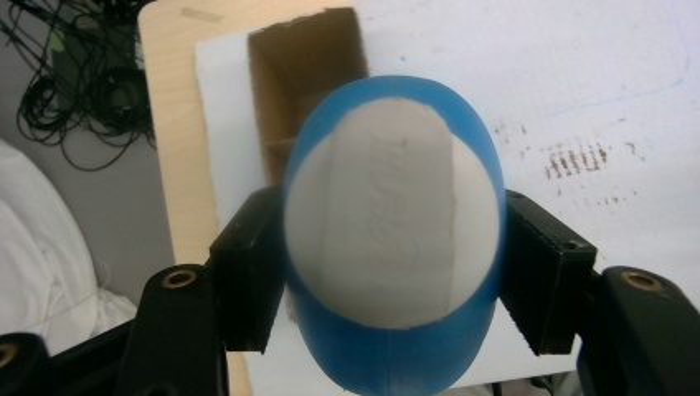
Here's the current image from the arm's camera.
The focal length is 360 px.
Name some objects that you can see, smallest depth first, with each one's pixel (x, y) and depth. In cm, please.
cardboard box: [297, 63], 38.0 cm
white cloth: [48, 287], 117.6 cm

